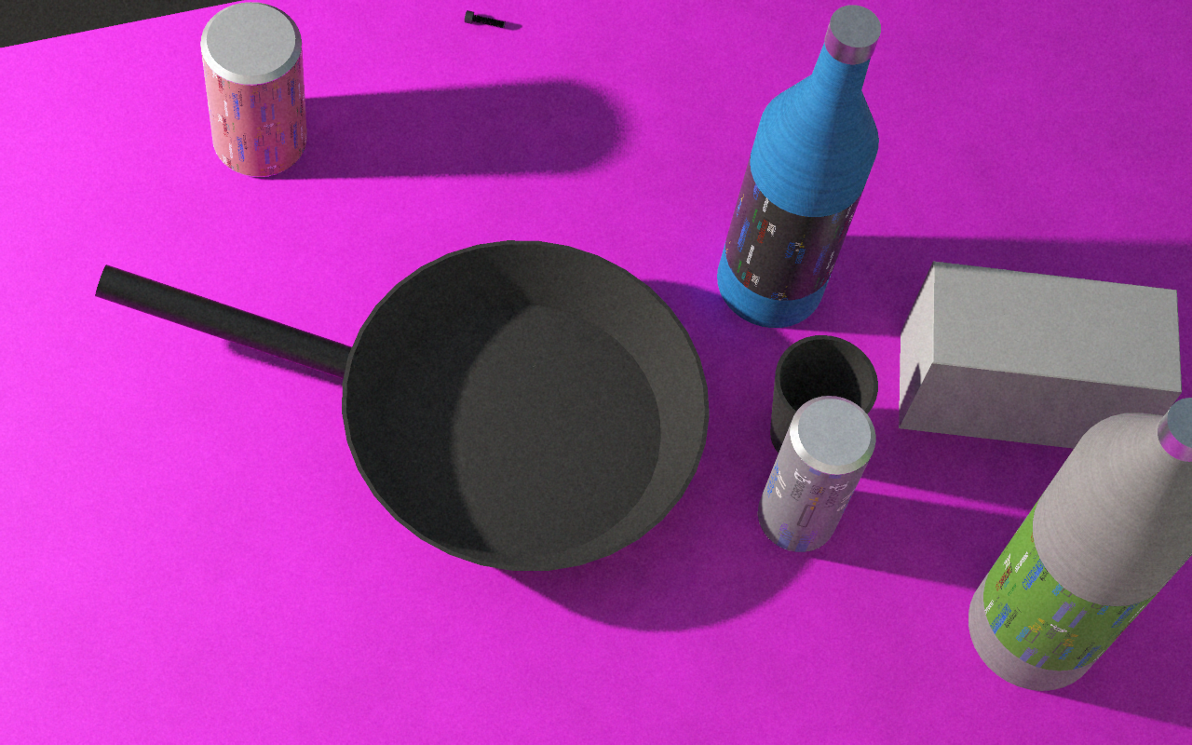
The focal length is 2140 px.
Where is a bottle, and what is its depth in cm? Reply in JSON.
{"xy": [1090, 551], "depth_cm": 120.0}
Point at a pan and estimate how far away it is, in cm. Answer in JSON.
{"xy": [499, 399], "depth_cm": 143.8}
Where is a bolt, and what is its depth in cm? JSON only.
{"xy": [482, 20], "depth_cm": 157.3}
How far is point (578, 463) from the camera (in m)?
1.42
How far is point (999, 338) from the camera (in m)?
1.38
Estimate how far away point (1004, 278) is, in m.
1.41
